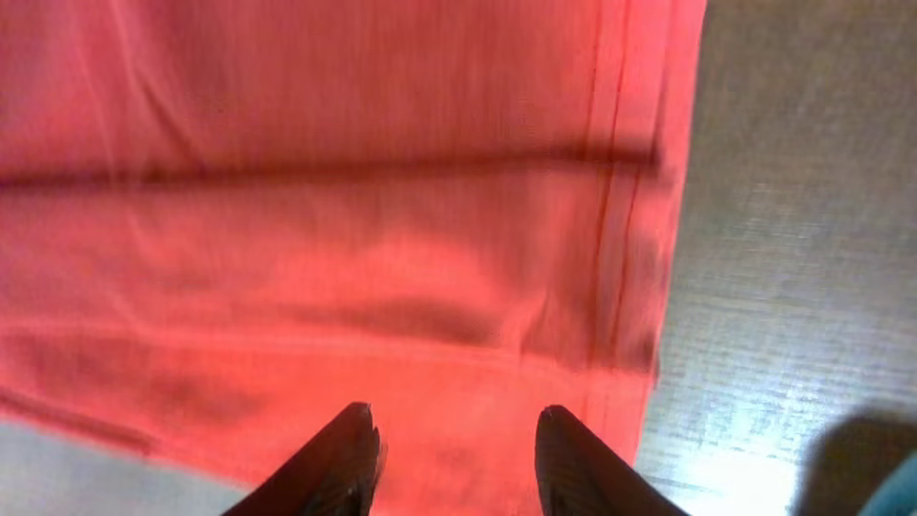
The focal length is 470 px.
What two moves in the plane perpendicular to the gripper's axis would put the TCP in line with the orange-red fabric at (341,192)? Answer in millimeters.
left: 34mm and up: 30mm
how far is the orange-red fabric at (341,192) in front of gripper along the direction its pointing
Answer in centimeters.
6.4cm
